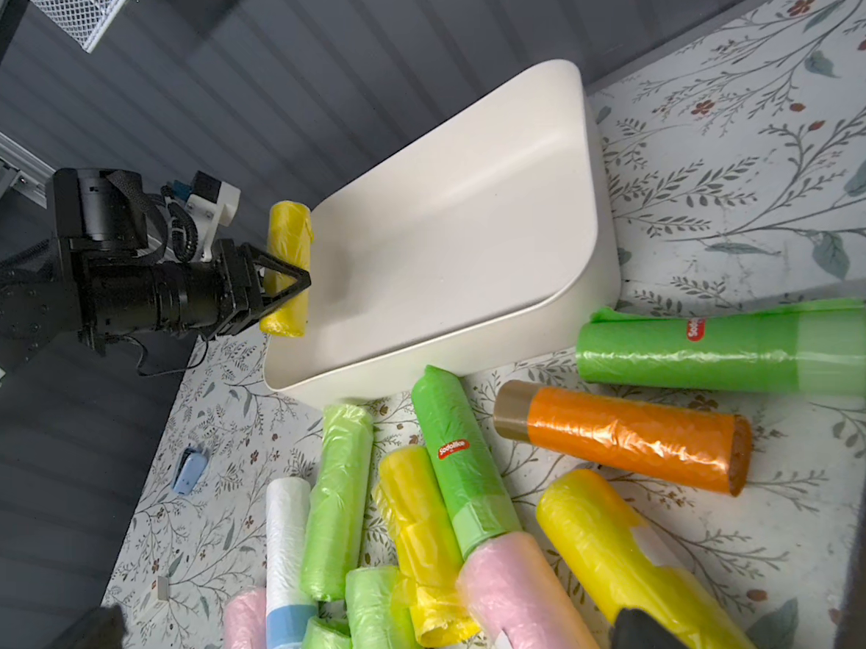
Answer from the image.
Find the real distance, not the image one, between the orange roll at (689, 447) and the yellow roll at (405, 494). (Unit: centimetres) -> That's roughly 19.0 cm.
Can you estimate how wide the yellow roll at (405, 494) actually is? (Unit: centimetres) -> Close to 4.3 cm.
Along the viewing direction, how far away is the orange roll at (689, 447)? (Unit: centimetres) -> 27.2 cm from the camera.
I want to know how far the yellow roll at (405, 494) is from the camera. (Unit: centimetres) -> 37.7 cm.
